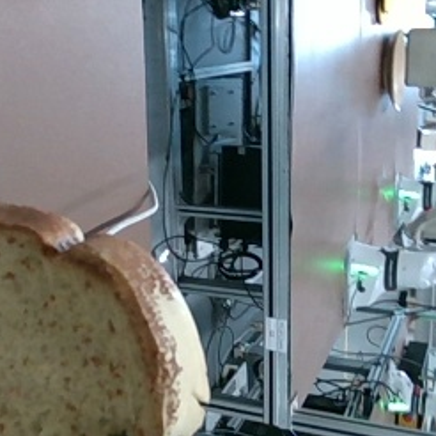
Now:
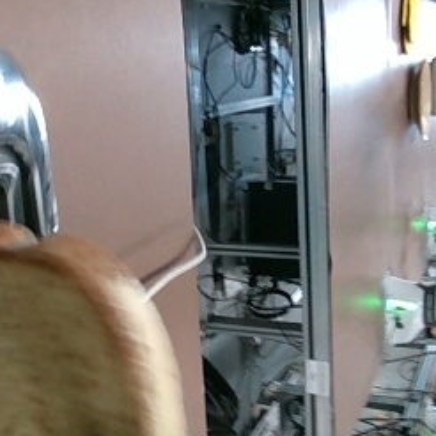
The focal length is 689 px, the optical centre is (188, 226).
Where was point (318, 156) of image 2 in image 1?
[282, 122]
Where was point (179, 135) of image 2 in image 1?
[135, 95]
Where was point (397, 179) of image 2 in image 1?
[367, 148]
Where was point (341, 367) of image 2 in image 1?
[299, 326]
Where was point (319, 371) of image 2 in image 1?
[278, 328]
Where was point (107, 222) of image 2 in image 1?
[61, 172]
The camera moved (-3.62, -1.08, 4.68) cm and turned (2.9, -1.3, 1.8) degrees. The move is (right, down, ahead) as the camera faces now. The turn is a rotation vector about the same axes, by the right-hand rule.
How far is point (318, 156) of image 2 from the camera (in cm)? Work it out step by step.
Match in image 1: (282, 122)
Lens distortion: small
Without the rotation = (282, 122) rotated by (-2.9, 1.3, -1.8) degrees = (295, 154)
Parallax in x = 295 − 318 = -23 px
Pixels from centre = 295 − 188 = 107 px
Depth = (focal length × move right − pixels from centre × move ahead) / parallax = (689 × (-3.62) − 107 × 4.68) / (-23) = (-2494.18 − 500.76) / (-23) = -2994.94 / (-23) = 130.2 cm
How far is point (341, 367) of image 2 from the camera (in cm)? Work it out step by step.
Match in image 1: (299, 326)
Lens distortion: small
Without the rotation = (299, 326) rotated by (-2.9, 1.3, -1.8) degrees = (320, 359)
Parallax in x = 320 − 341 = -21 px
Pixels from centre = 320 − 188 = 132 px
Depth = (focal length × move right − pixels from centre × move ahead) / parallax = (689 × (-3.62) − 132 × 4.68) / (-21) = (-2494.18 − 617.76) / (-21) = -3111.94 / (-21) = 148.2 cm
